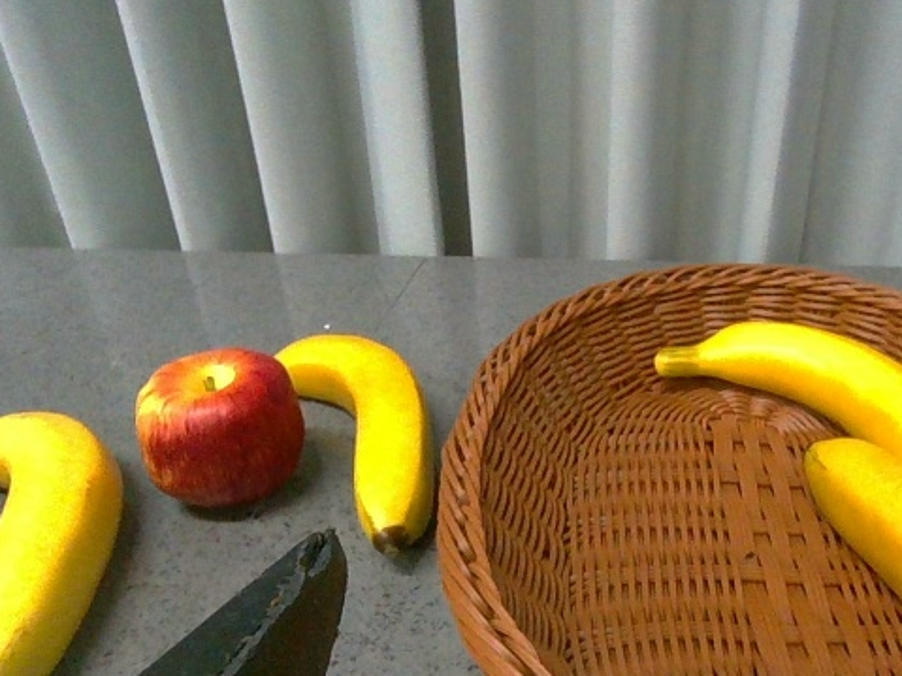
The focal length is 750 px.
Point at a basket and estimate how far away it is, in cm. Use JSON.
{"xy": [658, 599], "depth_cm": 29.0}
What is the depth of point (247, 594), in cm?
8.4
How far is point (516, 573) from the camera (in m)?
0.274
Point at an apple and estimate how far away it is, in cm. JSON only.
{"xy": [217, 411], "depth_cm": 32.6}
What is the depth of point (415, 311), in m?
0.542
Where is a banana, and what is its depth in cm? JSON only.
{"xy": [29, 586], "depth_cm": 26.7}
